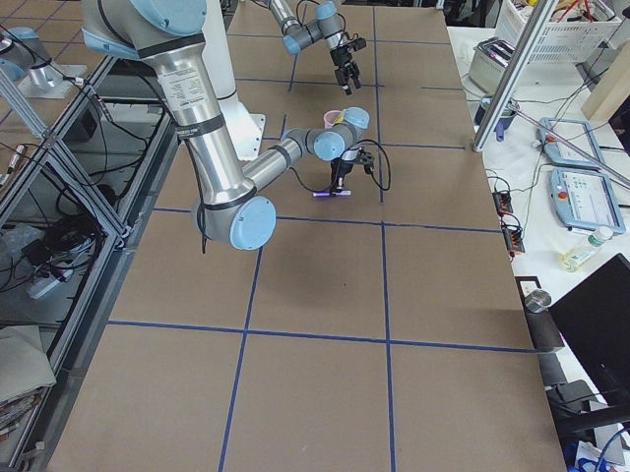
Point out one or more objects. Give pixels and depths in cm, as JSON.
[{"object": "white plastic basket", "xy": [576, 30], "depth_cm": 184.4}, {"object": "small metal cup", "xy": [537, 301], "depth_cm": 108.9}, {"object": "plastic bottle yellow liquid", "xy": [573, 258], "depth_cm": 120.7}, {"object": "silver white toaster", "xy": [491, 57], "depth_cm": 176.3}, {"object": "dark blue pot with lid", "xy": [506, 122], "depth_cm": 165.0}, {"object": "green handled reacher grabber", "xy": [582, 151], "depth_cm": 144.7}]
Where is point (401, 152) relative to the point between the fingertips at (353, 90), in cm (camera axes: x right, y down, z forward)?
18.9, 24.3, 1.0
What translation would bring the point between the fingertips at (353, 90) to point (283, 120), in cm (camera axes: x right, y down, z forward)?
-28.6, 8.1, 11.9
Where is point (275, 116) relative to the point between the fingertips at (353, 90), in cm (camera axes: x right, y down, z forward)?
-32.5, 6.0, 13.1
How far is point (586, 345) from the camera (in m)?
0.898
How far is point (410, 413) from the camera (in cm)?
90.5
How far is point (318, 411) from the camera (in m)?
0.909
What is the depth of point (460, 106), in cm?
161.9
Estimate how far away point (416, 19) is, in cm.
207.7
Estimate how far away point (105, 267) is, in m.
2.020
